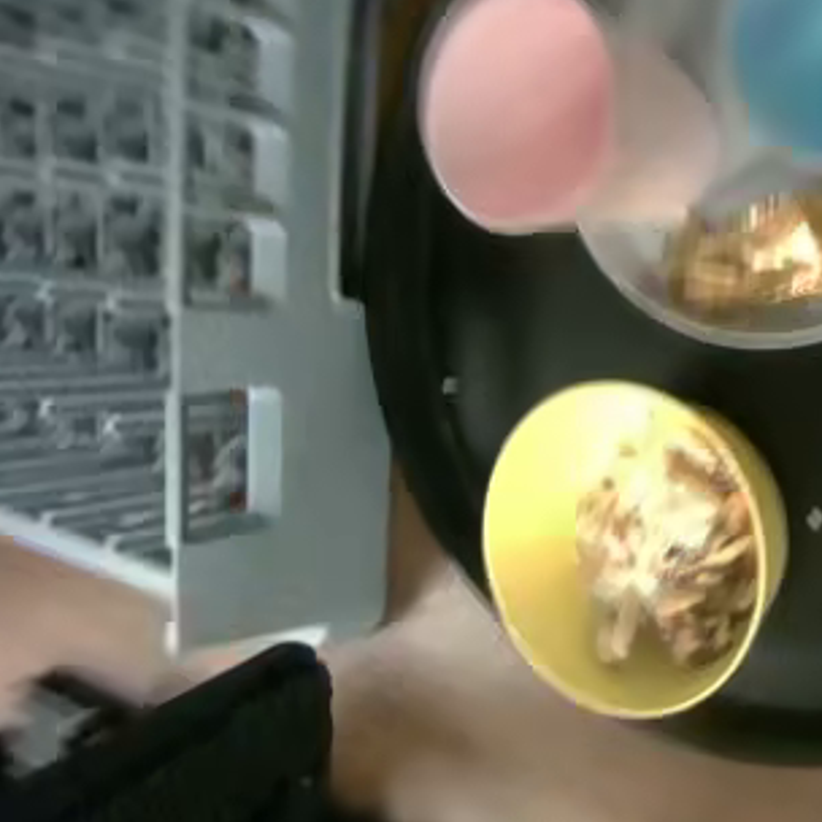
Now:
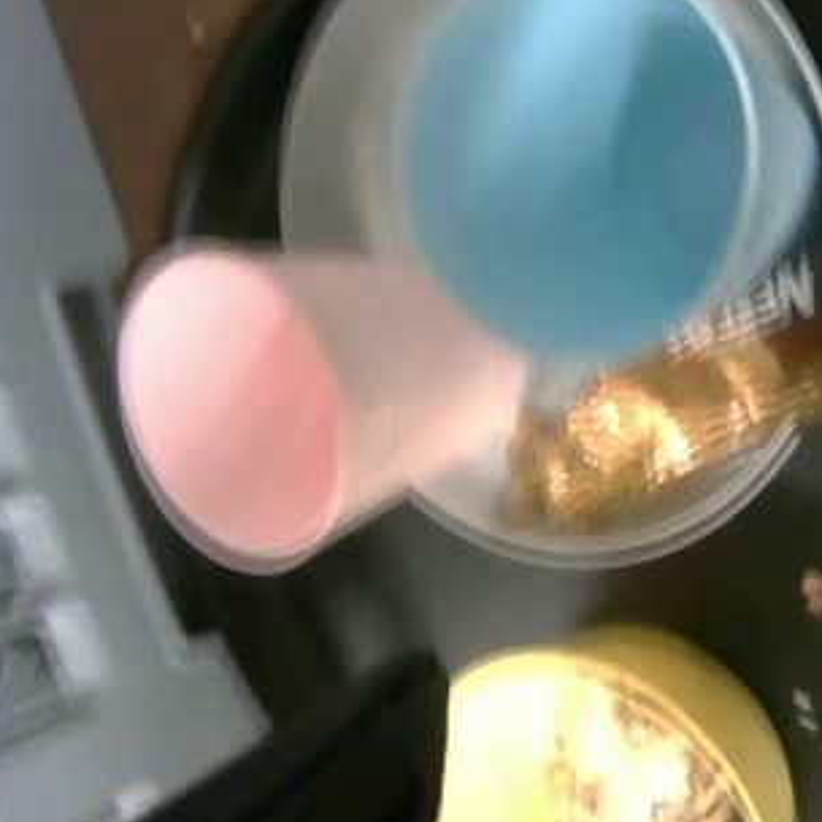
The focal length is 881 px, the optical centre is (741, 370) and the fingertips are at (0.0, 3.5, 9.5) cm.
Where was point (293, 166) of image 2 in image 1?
out of view
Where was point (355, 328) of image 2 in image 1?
[639, 84]
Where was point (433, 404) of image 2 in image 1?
[653, 165]
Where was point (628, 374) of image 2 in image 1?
[802, 203]
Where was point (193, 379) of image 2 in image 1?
[502, 73]
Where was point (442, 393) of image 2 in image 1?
[661, 160]
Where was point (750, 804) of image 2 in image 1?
[762, 557]
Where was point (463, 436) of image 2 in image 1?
[641, 208]
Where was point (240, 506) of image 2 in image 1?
[477, 182]
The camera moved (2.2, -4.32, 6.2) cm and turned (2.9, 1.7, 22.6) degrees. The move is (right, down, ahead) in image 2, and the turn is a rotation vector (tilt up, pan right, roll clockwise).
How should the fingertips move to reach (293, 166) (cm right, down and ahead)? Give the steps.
In image 1: out of view, so can't triangulate
Depth by eye ≈ 28.2 cm
Right of the camera ≈ -14.5 cm
Down from the camera ≈ -6.6 cm
From the fingertips = (right, down, depth) − fingertips = (-14.5, -6.6, 28.2) − (0.0, 3.5, 9.5) = (-14.5, -10.1, 18.7) cm
Would closing now pinch that exact spot? no
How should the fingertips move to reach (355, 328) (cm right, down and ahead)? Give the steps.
In image 1: (639, 84)
Lens distortion: small
Corrected for the turn = (639, 84) rotated by (-2.9, -1.7, -22.6) degrees = (522, 195)
Shift in x = 522 − 355 = 167 px
Pixels from centre = 522 − 741 = -219 px
Depth = (focal length × move right − pixels from centre × move ahead) ÷ shift = (881 × 2.2 − (-219) × 6.2) ÷ 167 = (1938.2 − (-1357.8)) ÷ 167 = 3296 ÷ 167 = 19.7 cm
Right of the camera = (x − centre x) × depth ÷ focal length = (355 − 741) × 19.7 ÷ 881 = -8.6 cm
Down from the camera = (y − centre y) × depth ÷ focal length = (328 − 370) × 19.7 ÷ 881 = -0.9 cm
From the fingertips = (right, down, depth) − fingertips = (-8.6, -0.9, 19.7) − (0.0, 3.5, 9.5) = (-8.6, -4.4, 10.2) cm
Would closing now pinch that exact spot? no
